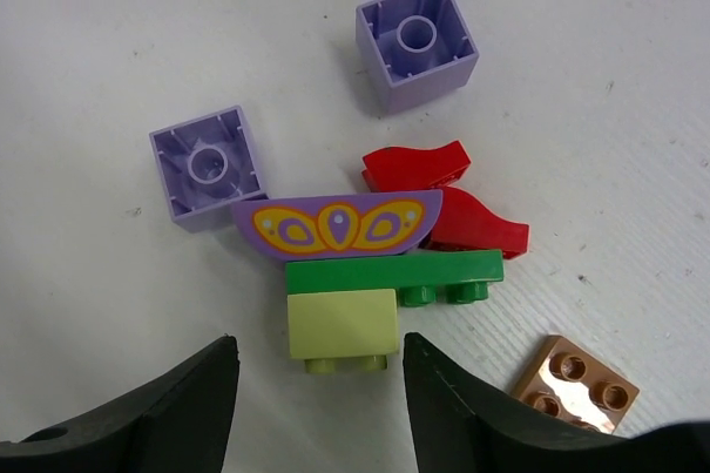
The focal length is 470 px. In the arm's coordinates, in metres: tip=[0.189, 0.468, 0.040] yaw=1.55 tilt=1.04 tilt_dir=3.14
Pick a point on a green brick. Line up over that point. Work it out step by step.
Green brick: at (421, 276)
Where the gripper would land: (320, 344)
Error right in the image ≈ 0.031 m
Error up in the image ≈ 0.019 m
Image right, in the arm's axes = (cos(yaw), sin(yaw)) = (cos(1.55), sin(1.55)) = (0.021, 1.000)
Image up, in the arm's axes = (-sin(yaw), cos(yaw)) = (-1.000, 0.021)
Move = error right × image right + error up × image up = 0.031 × (0.021, 1.000) + 0.019 × (-1.000, 0.021) = (-0.018, 0.031) m
New position = tip + move = (0.189, 0.468) + (-0.018, 0.031) = (0.171, 0.499) m
Distance to move = √((-0.018)² + 0.031²) = 0.036 m
Lined up before moving (within 0.02 m)? 0.036 ≥ 0.02, so no
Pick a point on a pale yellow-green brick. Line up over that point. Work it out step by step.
Pale yellow-green brick: at (332, 323)
Where the gripper would land: (320, 344)
Error right in the image ≈ 0.005 m
Error up in the image ≈ 0.005 m
Image right, in the arm's axes = (cos(yaw), sin(yaw)) = (cos(1.55), sin(1.55)) = (0.021, 1.000)
Image up, in the arm's axes = (-sin(yaw), cos(yaw)) = (-1.000, 0.021)
Move = error right × image right + error up × image up = 0.005 × (0.021, 1.000) + 0.005 × (-1.000, 0.021) = (-0.005, 0.005) m
New position = tip + move = (0.189, 0.468) + (-0.005, 0.005) = (0.184, 0.473) m
Distance to move = √((-0.005)² + 0.005²) = 0.007 m
Lined up before moving (within 0.02 m)? 0.007 < 0.02, so yes
